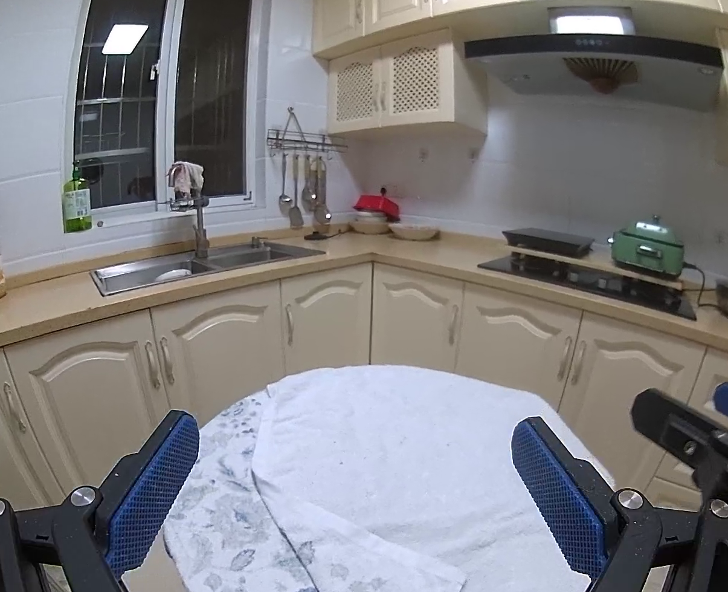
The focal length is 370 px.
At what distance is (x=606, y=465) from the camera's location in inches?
42.51

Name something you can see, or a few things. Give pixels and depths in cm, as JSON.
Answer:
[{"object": "towel-covered round tabletop", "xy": [413, 467], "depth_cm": 40.1}]

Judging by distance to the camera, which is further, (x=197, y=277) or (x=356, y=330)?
(x=356, y=330)

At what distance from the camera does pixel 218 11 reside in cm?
147.9

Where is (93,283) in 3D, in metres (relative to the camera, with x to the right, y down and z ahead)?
(-0.917, -0.051, 1.087)

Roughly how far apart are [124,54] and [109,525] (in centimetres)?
194.7

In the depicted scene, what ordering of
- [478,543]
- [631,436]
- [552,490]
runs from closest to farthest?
[552,490], [478,543], [631,436]

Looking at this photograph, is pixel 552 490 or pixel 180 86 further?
pixel 180 86

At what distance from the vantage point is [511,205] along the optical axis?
1.783 meters

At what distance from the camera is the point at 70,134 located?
1134 millimetres

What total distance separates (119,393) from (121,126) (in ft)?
3.822

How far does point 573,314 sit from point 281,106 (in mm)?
1668

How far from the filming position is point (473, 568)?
0.264 meters

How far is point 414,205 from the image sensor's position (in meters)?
2.193

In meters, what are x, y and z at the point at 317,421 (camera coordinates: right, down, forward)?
(-0.060, 0.163, 0.485)

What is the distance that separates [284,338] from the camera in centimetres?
137.7

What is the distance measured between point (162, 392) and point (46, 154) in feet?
3.528

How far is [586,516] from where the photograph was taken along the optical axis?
7.0cm
